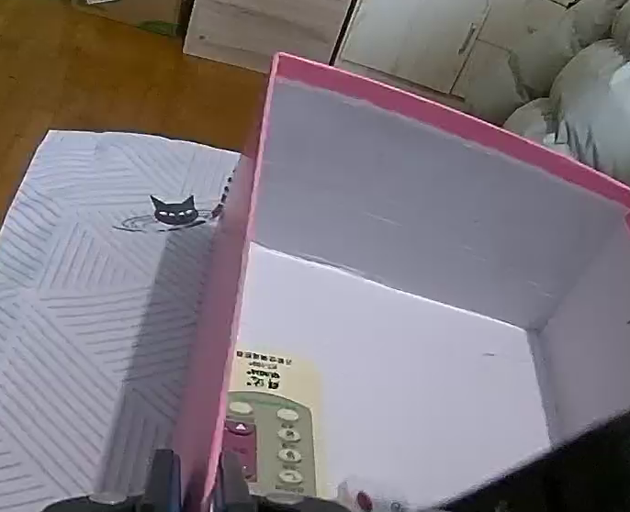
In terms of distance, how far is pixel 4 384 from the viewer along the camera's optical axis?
0.799 feet

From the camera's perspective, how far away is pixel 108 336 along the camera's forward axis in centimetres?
28.1

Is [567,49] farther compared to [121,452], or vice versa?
[567,49]

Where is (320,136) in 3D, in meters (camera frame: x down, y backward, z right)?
(-0.055, -0.313, 0.003)

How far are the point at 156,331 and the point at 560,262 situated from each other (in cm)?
21.2

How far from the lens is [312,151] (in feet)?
1.040

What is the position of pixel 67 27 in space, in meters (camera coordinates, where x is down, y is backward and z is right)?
(-0.718, -1.942, -0.735)

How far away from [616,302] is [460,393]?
0.093 m

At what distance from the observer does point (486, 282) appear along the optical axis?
1.196 feet

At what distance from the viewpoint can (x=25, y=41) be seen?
1.825 m

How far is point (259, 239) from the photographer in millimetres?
351

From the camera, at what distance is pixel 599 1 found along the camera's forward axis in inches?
46.73

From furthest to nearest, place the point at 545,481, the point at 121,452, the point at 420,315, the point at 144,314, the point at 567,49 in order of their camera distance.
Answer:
the point at 567,49, the point at 420,315, the point at 144,314, the point at 121,452, the point at 545,481

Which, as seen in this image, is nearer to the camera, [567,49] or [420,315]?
[420,315]

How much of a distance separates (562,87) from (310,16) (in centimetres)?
103.3

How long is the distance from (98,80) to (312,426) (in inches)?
67.43

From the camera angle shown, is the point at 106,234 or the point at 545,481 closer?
the point at 545,481

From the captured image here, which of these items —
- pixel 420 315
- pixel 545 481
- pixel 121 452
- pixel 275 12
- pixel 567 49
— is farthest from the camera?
pixel 275 12

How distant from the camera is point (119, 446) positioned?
246 millimetres

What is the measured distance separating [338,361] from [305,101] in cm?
11.9

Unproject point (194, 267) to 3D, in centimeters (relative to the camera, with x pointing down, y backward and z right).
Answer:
(0.5, -33.1, -5.8)

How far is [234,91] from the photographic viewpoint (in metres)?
1.940

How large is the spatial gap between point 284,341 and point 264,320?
0.56 inches
